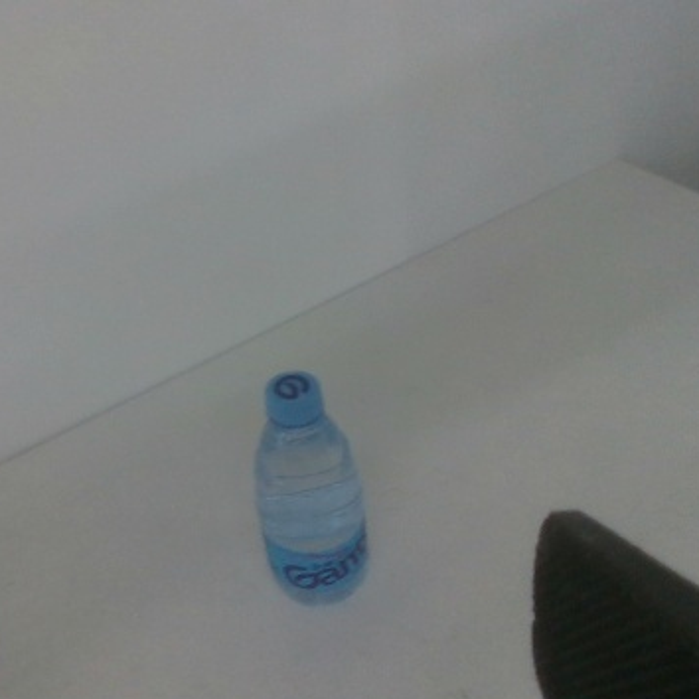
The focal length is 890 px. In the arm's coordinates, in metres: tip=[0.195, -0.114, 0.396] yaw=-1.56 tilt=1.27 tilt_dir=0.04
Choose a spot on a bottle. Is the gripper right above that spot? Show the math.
Bottle: at (310, 512)
Where the gripper would land: below the image
Gap right in the image ≈ 0.000 m
Gap up in the image ≈ 0.255 m
Image right, in the arm's axes = (cos(yaw), sin(yaw)) = (cos(-1.56), sin(-1.56)) = (0.011, -1.000)
Image up, in the arm's axes = (-sin(yaw), cos(yaw)) = (1.000, 0.011)
Move = gap right * image right + gap up * image up = 0.000 * (0.011, -1.000) + 0.255 * (1.000, 0.011) = (0.255, 0.003) m
Target = tip + move = (0.195, -0.114) + (0.255, 0.003) = (0.450, -0.111) m
Distance to move = sqrt(0.255^2 + 0.003^2) = 0.255 m
Lined up (within 0.02 m)? 0.255 >= 0.02, so no
